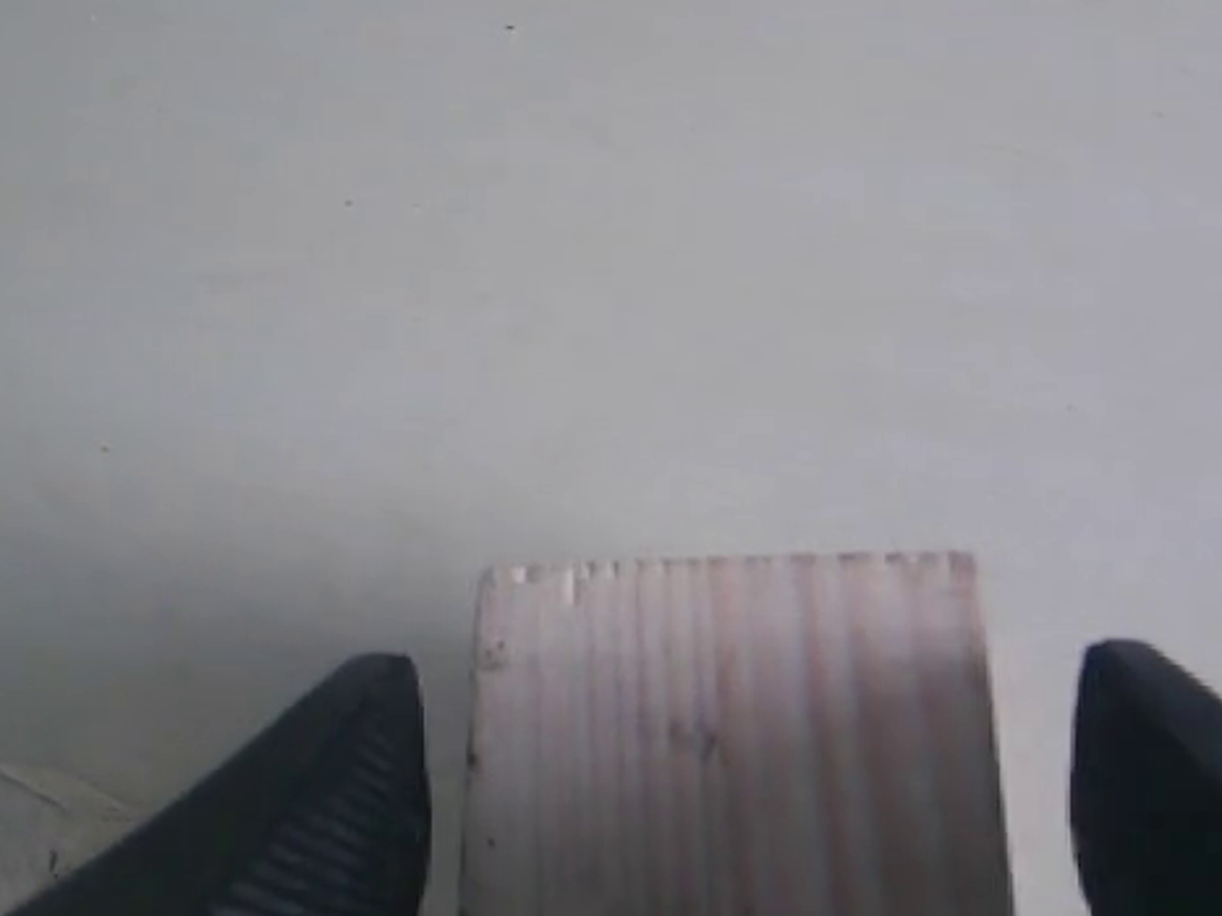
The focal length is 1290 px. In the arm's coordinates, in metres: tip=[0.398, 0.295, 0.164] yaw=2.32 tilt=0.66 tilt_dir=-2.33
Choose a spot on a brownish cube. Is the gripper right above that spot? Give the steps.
Brownish cube: at (726, 815)
Going straight down, the gripper lands at: (750, 747)
Error right in the image: about -0.002 m
Error up in the image: about -0.005 m
Image right, in the arm's axes = (cos(yaw), sin(yaw)) = (cos(2.32), sin(2.32)) = (-0.681, 0.732)
Image up, in the arm's axes = (-sin(yaw), cos(yaw)) = (-0.732, -0.681)
Move = error right * image right + error up * image up = -0.002 * (-0.681, 0.732) + (-0.005) * (-0.732, -0.681) = (0.005, 0.002) m
New position = tip + move = (0.398, 0.295) + (0.005, 0.002) = (0.403, 0.297) m
Distance to move = sqrt(0.005^2 + 0.002^2) = 0.005 m
Lined up (within 0.02 m)? 0.005 < 0.02, so yes
